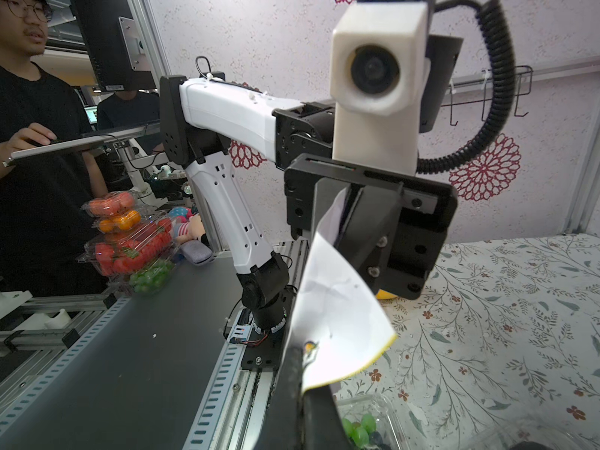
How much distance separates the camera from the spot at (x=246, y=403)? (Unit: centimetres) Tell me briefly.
Approximately 40 centimetres.
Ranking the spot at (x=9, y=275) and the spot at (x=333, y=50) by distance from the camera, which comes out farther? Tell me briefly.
Looks like the spot at (x=9, y=275).
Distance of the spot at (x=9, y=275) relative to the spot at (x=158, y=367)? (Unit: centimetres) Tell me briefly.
approx 67 centimetres
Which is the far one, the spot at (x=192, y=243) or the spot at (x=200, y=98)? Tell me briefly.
The spot at (x=192, y=243), I'd say.
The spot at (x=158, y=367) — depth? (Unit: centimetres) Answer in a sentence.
The camera is 49 centimetres from the spot at (x=158, y=367).
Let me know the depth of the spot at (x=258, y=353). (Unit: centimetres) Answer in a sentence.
It's roughly 47 centimetres from the lens.
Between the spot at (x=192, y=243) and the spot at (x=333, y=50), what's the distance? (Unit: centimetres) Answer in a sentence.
They're about 81 centimetres apart.
